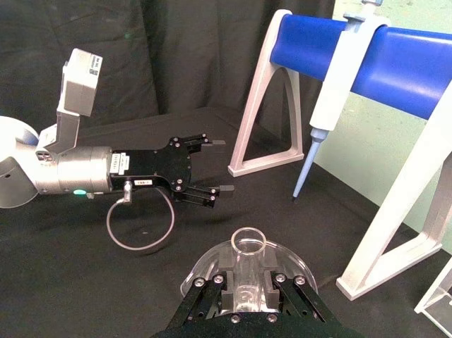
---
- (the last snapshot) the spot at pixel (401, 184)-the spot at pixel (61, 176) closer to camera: The spot at pixel (401, 184)
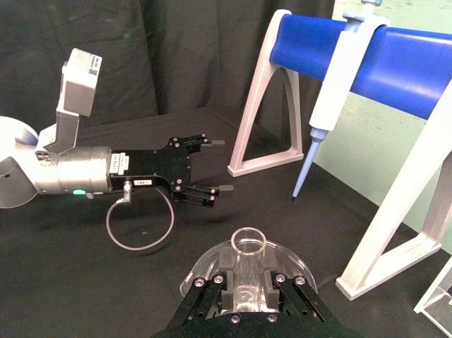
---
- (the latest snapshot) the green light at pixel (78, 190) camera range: 325 mm
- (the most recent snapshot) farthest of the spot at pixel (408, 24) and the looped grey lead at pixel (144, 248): The spot at pixel (408, 24)
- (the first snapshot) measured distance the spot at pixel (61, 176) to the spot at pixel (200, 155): 310 mm
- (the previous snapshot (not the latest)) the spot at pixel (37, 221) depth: 419 mm
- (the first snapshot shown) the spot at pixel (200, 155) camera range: 588 mm
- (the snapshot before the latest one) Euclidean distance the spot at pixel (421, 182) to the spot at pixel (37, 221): 498 mm
